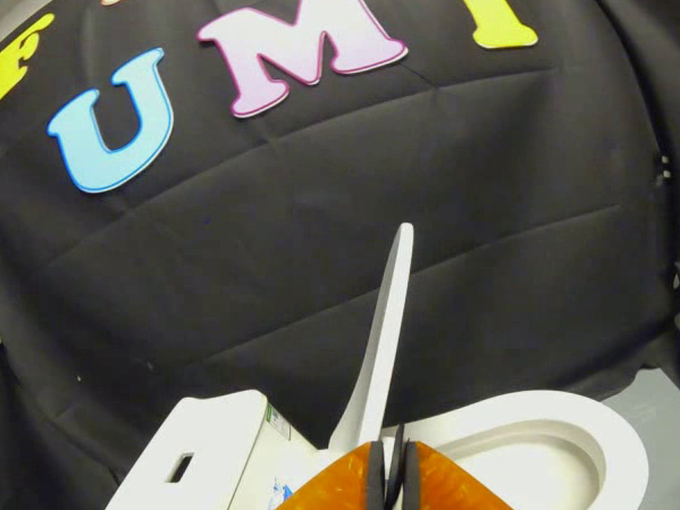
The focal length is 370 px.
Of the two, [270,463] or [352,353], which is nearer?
[270,463]

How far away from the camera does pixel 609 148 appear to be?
2.208 ft

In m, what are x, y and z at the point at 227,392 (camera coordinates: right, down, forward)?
(-0.275, 0.358, 0.794)

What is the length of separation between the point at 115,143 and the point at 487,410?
93.3cm

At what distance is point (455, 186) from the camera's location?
709 millimetres

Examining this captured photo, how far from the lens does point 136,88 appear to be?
0.652 metres

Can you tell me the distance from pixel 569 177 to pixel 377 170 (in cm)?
42.6

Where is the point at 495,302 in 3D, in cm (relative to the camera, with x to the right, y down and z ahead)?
(33.9, 11.5, 75.7)

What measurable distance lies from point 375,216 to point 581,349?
26.24 inches

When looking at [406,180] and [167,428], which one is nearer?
[167,428]

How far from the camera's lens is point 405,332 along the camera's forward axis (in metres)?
0.769

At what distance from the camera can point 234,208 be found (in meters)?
0.719

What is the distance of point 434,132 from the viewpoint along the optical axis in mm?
687

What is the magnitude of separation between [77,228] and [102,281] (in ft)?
0.503

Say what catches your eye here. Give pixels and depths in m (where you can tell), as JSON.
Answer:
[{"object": "toilet bowl", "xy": [554, 444], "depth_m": 0.430}, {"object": "cloth wall", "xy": [338, 217], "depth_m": 0.724}, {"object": "tank", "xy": [191, 478], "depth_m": 0.350}, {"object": "toilet lid", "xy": [384, 331]}]

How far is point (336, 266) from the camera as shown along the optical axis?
0.743 m

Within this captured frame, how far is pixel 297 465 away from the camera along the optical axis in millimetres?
461

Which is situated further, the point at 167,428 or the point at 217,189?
the point at 217,189
